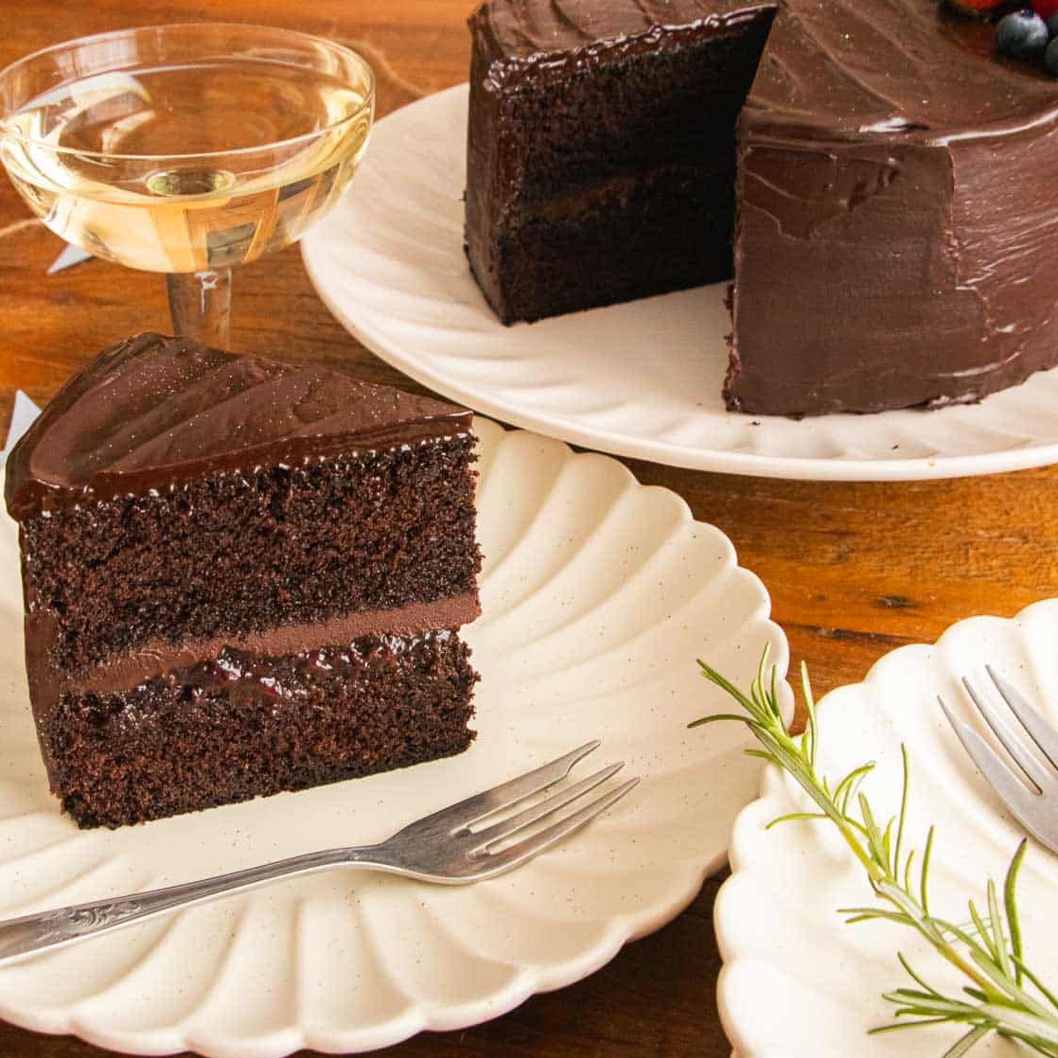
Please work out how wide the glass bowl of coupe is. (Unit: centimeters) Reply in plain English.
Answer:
My estimate is 9.2 centimetres.
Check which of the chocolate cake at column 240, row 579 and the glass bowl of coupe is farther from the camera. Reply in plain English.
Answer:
It's the glass bowl of coupe.
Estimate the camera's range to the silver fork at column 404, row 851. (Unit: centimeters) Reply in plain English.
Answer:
About 46.6 centimetres from the camera.
